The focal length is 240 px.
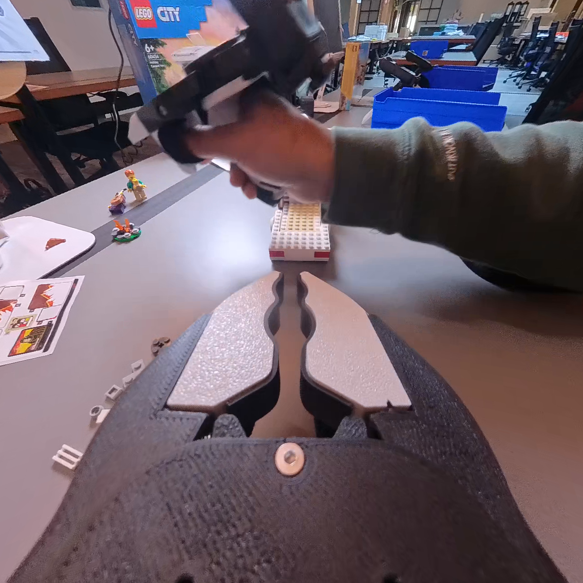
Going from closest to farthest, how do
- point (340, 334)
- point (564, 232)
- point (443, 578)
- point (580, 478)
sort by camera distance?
point (443, 578) → point (340, 334) → point (580, 478) → point (564, 232)

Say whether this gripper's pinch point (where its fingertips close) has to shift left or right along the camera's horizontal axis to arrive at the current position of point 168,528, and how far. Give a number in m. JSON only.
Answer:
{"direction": "left", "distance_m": 0.020}

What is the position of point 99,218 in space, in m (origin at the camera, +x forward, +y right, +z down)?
(0.346, -0.271, -0.103)

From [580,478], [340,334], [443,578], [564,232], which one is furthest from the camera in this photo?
[564,232]

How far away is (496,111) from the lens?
50.1cm

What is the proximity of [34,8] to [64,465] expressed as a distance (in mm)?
5308

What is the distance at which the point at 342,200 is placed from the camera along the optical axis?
0.189 metres

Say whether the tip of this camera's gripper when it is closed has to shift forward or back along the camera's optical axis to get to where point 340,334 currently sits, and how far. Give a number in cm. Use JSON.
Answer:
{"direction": "back", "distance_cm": 5.8}

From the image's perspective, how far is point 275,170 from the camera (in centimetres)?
18.9

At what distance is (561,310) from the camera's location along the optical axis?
0.224m

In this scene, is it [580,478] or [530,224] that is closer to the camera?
[580,478]

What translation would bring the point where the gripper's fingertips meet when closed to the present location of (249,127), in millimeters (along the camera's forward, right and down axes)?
(36, -31, -112)

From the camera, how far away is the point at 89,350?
0.200 m

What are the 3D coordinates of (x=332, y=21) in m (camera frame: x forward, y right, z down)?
(0.862, 0.143, -0.953)

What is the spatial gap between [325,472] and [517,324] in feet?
0.828

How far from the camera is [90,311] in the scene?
228 millimetres

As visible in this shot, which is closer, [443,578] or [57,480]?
[443,578]

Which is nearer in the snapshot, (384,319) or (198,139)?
(198,139)

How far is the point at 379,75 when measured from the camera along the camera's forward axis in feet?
10.480

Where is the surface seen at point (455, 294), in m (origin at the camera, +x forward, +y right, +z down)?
(0.239, 0.161, 0.003)

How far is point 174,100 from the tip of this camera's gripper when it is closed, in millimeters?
143

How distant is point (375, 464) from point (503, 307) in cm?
25.3

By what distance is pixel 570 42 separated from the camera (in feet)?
2.308

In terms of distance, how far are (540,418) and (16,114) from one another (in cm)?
179.2

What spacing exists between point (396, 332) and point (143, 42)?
581 mm

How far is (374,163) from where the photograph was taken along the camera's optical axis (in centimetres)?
17.5

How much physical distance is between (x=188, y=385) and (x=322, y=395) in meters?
0.038
